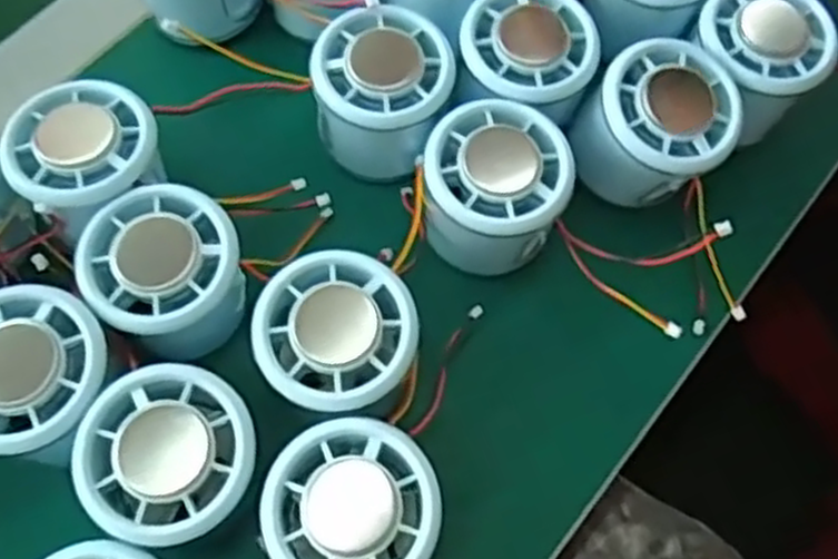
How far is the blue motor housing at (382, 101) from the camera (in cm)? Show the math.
Edge pixels: (374, 0), (374, 182)
Real size ~ 8.0 cm
Size in pixels = 182 - 0 = 182 px
Focal length ~ 860 px
Depth = focal length * real size / size in pixels = 860 * 8.0 / 182 = 37.8 cm
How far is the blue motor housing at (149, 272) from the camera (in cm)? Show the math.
Edge pixels: (164, 182), (164, 359)
Real size ~ 6.9 cm
Size in pixels = 359 - 182 = 177 px
Depth = focal length * real size / size in pixels = 860 * 6.9 / 177 = 33.5 cm
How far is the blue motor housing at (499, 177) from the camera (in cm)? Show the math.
Edge pixels: (498, 98), (498, 276)
Real size ~ 7.3 cm
Size in pixels = 276 - 98 = 178 px
Depth = focal length * real size / size in pixels = 860 * 7.3 / 178 = 35.3 cm
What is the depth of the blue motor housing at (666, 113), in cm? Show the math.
Edge pixels: (569, 128), (742, 127)
Real size ~ 7.3 cm
Size in pixels = sqrt((742 - 569)**2 + (128 - 127)**2) = 173 px
Depth = focal length * real size / size in pixels = 860 * 7.3 / 173 = 36.3 cm
